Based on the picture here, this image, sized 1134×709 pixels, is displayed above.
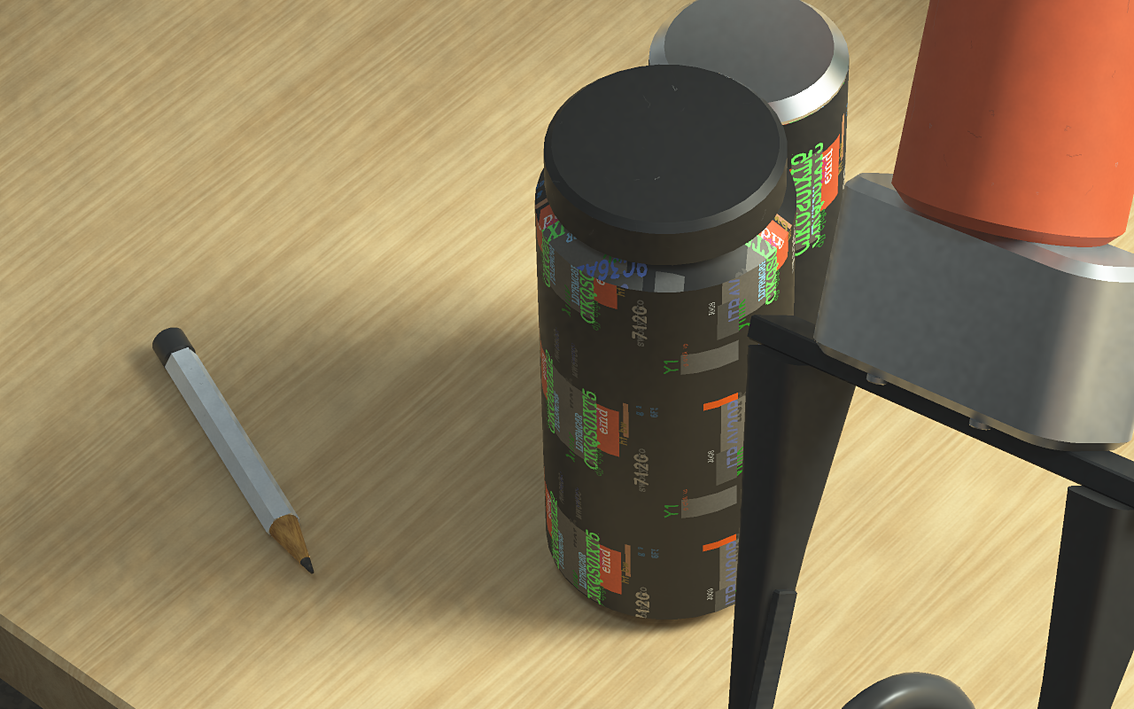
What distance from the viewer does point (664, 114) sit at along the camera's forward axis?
3.641ft

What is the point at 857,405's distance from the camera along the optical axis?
1.248m

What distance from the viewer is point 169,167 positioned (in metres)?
1.321

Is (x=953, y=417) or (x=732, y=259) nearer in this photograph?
(x=953, y=417)

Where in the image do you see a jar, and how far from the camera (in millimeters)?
(656, 327), 1104 millimeters

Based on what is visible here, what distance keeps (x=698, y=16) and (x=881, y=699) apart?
246mm

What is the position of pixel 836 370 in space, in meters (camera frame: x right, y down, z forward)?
(0.062, 0.004, 1.002)

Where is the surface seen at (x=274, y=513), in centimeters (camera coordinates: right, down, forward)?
(-8.1, 4.4, 121.1)

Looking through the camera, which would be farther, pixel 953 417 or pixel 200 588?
pixel 200 588

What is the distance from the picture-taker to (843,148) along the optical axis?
1.172m

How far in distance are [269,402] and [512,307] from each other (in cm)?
7.8

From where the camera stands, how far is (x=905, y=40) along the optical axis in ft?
4.439

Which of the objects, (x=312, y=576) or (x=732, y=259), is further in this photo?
(x=312, y=576)

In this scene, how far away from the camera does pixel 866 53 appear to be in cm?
134.9

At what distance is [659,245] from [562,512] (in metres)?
0.118

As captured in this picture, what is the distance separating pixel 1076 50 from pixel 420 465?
34.8cm

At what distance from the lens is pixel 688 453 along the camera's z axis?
1.138 meters

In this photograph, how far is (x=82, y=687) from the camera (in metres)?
1.187
